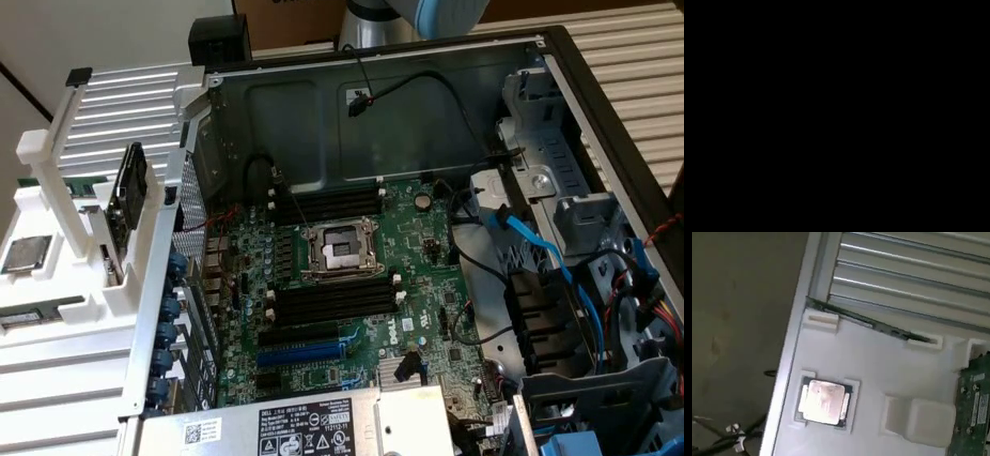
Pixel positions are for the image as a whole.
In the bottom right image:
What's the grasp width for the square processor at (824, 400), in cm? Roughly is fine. around 5 centimetres
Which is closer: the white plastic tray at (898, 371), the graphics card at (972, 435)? the graphics card
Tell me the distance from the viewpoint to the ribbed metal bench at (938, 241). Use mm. around 362 millimetres
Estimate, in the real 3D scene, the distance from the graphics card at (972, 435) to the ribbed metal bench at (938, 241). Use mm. around 226 millimetres
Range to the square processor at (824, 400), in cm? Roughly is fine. around 33 centimetres
